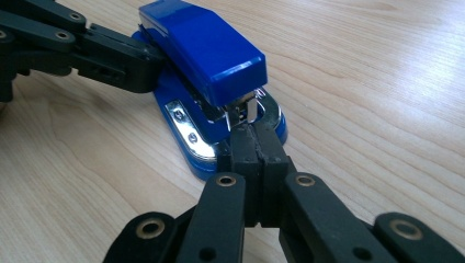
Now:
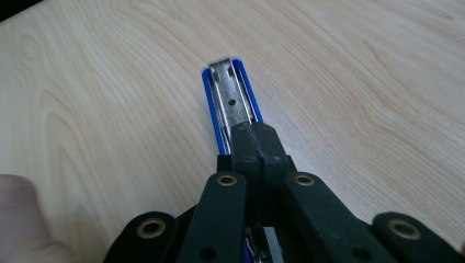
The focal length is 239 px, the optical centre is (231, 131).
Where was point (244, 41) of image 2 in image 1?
out of view
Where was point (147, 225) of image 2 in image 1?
on the gripper
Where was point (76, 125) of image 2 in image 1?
out of view
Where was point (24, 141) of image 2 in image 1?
out of view
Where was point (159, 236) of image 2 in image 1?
on the gripper
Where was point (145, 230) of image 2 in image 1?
on the gripper
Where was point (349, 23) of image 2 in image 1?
out of view
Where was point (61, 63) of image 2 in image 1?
out of view
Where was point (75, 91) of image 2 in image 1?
out of view
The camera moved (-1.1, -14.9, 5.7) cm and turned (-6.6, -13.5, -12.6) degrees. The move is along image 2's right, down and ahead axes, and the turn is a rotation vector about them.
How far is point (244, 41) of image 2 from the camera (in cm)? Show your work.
Match in image 1: out of view, so can't triangulate
Depth by eye: about 19.3 cm
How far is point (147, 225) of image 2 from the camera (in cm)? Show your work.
Match in image 1: it moves with the camera, so can't triangulate
Depth by eye: about 5.7 cm
